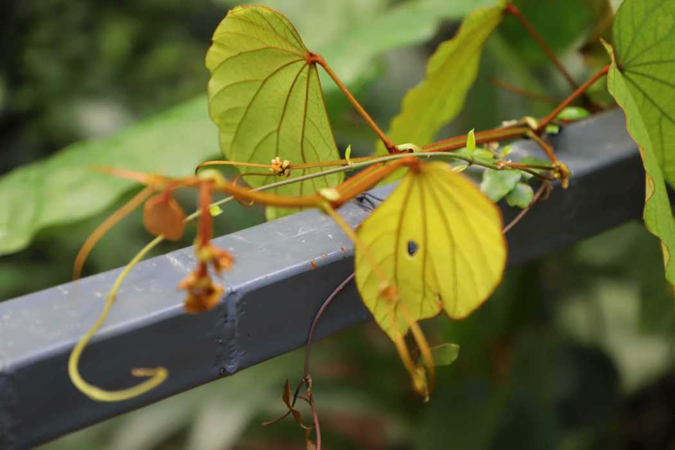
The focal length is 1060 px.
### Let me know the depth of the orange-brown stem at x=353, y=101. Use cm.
47.5

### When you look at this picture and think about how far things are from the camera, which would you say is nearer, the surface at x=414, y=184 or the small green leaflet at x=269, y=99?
surface at x=414, y=184

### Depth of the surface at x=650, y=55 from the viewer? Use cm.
48.3

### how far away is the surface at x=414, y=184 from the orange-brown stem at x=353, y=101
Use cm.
9.7

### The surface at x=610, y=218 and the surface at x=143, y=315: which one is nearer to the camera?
surface at x=143, y=315

